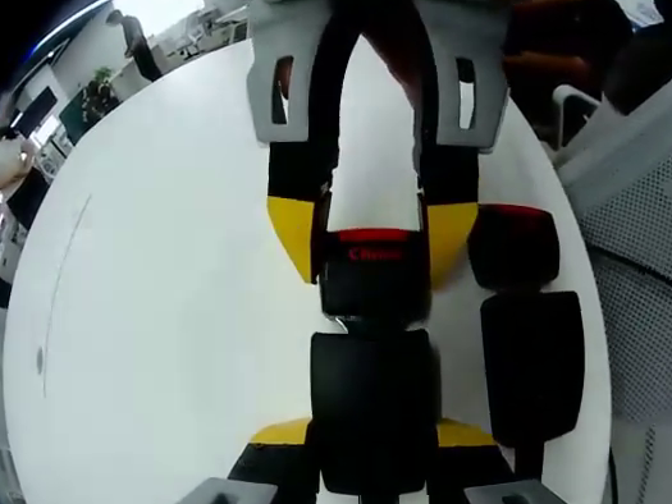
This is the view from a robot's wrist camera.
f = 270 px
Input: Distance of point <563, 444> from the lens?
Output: About 81 mm from the camera.
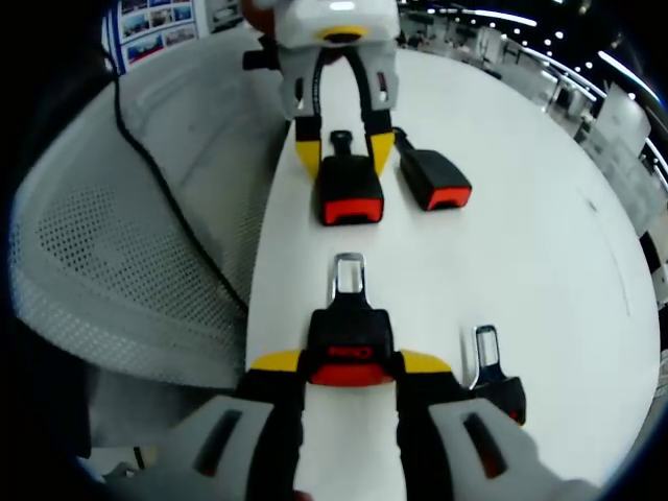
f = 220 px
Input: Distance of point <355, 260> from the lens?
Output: About 159 mm from the camera.
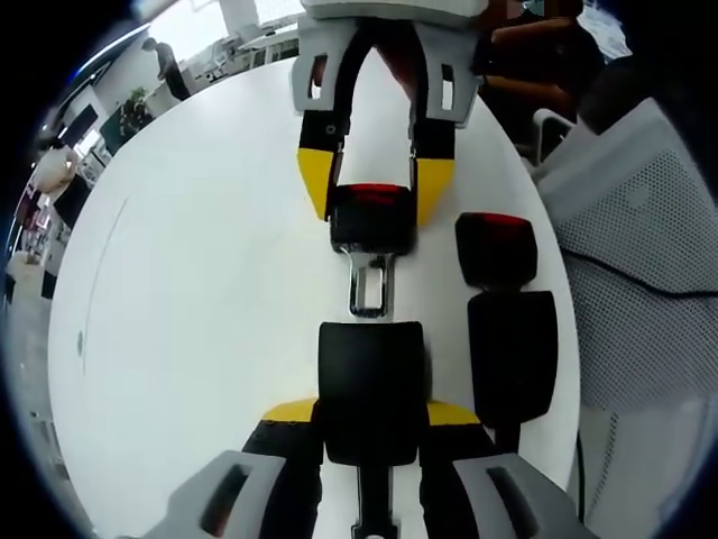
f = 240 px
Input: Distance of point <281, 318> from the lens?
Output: About 139 mm from the camera.
